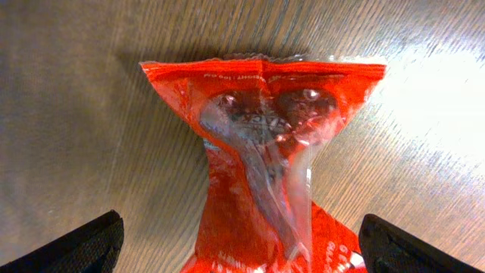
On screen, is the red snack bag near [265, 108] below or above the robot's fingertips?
above

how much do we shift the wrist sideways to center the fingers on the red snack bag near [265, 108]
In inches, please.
0.5 right

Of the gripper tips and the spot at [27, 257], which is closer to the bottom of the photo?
the spot at [27, 257]

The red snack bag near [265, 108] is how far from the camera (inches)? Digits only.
5.1

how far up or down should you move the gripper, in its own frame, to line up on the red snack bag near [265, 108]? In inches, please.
1.2 up

